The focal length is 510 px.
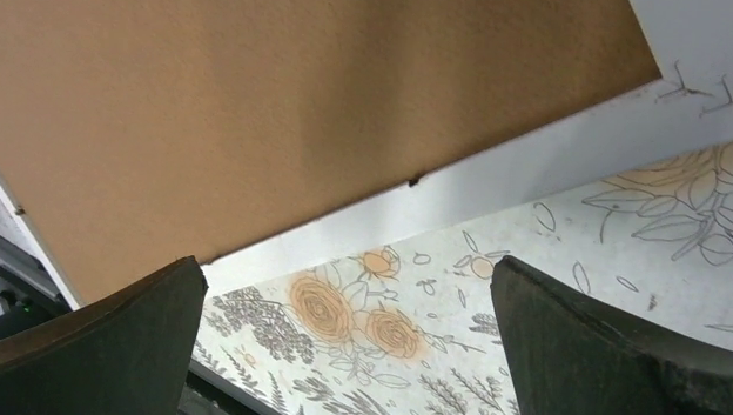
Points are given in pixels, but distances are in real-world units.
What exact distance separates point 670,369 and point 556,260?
0.353 feet

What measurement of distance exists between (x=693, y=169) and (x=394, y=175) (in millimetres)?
93

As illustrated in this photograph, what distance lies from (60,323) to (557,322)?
0.10m

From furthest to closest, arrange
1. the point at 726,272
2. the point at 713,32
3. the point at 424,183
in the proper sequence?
the point at 424,183 > the point at 726,272 > the point at 713,32

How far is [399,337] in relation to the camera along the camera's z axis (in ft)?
0.77

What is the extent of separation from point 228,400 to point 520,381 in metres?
0.29

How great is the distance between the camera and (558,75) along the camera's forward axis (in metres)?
0.14

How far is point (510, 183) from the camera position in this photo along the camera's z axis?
0.17m

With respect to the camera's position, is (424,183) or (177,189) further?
(177,189)

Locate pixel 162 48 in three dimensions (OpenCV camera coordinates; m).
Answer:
(-0.090, -0.070, 0.219)

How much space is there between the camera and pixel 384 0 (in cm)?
15.9

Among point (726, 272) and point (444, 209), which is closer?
point (726, 272)

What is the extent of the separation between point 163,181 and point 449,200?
6.30 inches

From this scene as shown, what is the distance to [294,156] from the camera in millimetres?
208

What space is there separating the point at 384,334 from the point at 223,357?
0.15 m

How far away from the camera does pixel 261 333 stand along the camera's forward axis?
299mm

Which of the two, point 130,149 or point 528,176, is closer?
point 528,176

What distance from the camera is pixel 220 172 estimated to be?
0.24 meters

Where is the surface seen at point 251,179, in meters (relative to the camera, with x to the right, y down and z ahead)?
(-0.052, -0.013, 0.228)

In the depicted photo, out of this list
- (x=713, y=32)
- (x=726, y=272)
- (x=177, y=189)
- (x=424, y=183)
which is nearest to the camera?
(x=713, y=32)

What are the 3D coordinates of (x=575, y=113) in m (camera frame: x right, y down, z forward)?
(0.060, -0.027, 0.148)

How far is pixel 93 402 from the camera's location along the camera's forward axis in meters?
0.09

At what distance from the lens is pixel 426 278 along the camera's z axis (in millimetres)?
210
